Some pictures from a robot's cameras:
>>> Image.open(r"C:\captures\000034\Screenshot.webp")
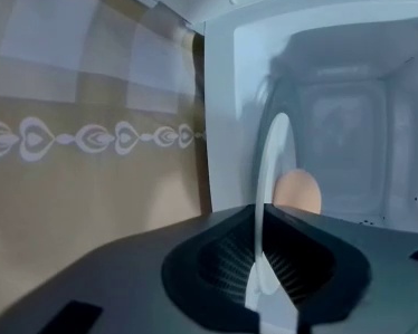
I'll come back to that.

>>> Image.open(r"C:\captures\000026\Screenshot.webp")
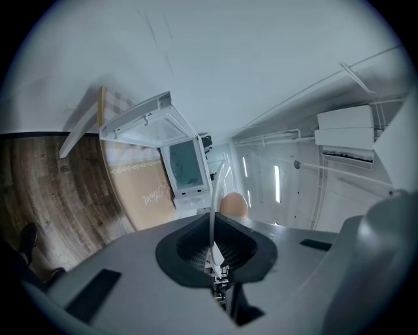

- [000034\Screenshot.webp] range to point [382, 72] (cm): 14.0
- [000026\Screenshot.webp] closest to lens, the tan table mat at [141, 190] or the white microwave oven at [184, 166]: tan table mat
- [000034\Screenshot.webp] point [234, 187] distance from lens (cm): 12.0
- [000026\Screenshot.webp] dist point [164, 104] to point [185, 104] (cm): 70.3
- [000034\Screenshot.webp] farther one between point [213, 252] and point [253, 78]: point [253, 78]
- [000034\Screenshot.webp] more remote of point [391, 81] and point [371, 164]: point [371, 164]
